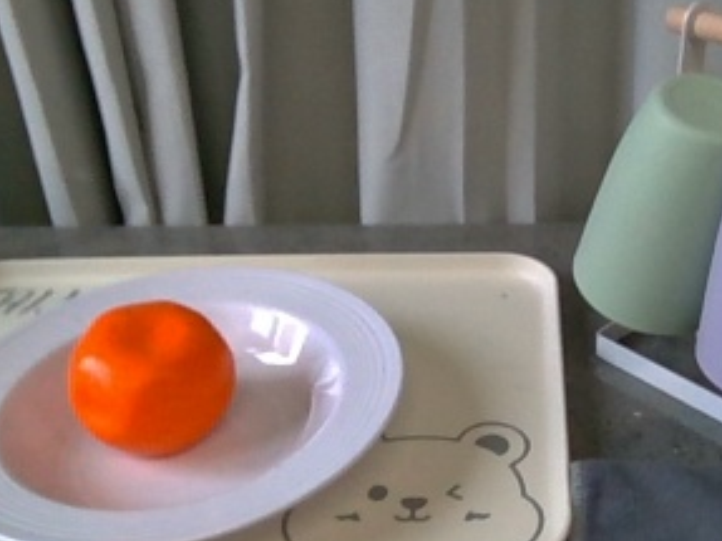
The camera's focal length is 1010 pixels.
Using the grey cloth at (x=675, y=524) as the origin, is the orange at (x=149, y=366) up or down along the image's vertical axis?
Up.
Is the orange at (x=149, y=366) sitting left or right of the plate at (x=16, y=466) in the photo?
Right.
With the gripper camera view in mind, would the orange at (x=149, y=366) be wider than 6 centimetres? True or false?
True.
With respect to the grey cloth at (x=675, y=524), what is the relative position of the plate at (x=16, y=466) along the camera's left/right, up/down and forward/back axes?
Left 29.4 centimetres, up 2.1 centimetres, forward 2.9 centimetres.
